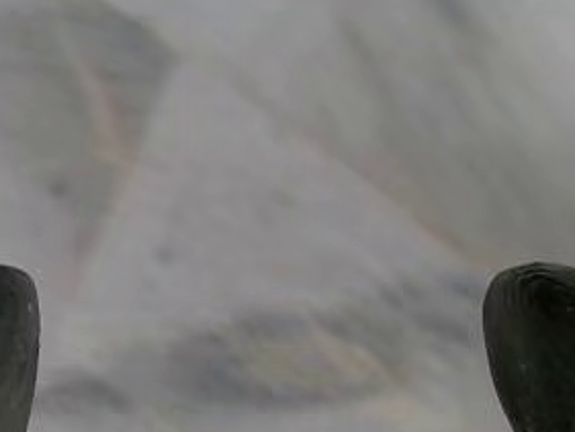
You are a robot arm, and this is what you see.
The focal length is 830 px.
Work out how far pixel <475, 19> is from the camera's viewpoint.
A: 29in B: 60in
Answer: A
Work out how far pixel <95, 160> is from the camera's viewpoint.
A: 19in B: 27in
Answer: B
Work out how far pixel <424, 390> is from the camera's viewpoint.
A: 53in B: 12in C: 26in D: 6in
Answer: C
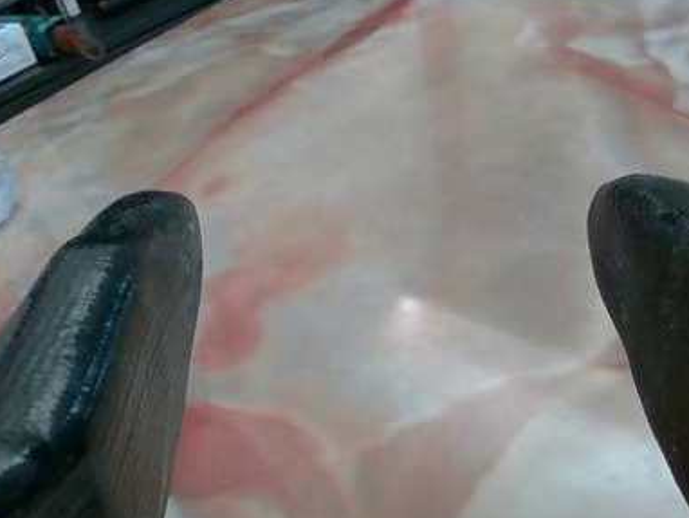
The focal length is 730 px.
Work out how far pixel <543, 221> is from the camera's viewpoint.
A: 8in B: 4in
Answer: A
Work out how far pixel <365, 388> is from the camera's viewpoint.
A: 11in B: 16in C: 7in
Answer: C
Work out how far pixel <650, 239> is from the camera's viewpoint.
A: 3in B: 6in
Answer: A
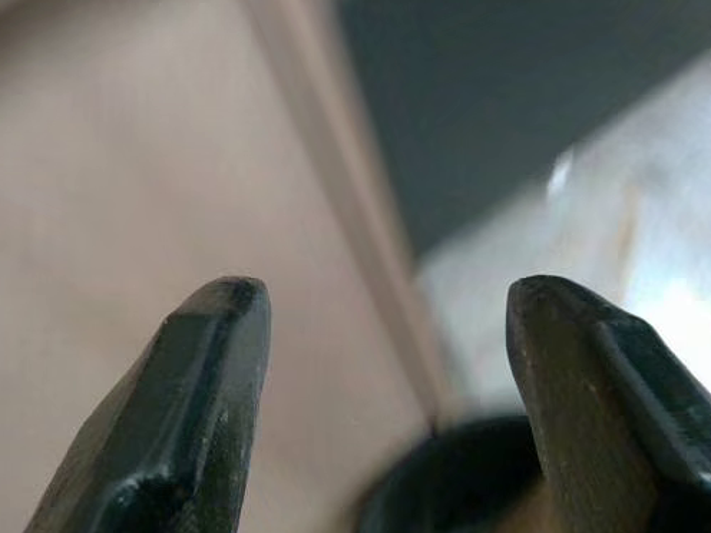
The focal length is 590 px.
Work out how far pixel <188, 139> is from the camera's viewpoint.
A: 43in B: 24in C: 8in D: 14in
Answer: C
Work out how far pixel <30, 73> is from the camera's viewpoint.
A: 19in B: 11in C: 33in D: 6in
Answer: D
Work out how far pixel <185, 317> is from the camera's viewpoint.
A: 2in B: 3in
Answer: B
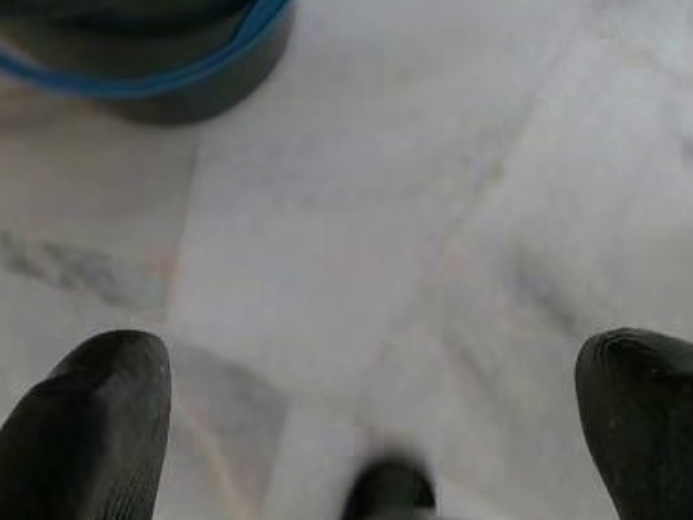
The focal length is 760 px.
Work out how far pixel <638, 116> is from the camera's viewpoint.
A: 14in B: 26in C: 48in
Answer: B
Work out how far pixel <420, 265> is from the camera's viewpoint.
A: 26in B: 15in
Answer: A
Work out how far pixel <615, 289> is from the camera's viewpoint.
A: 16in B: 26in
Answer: B
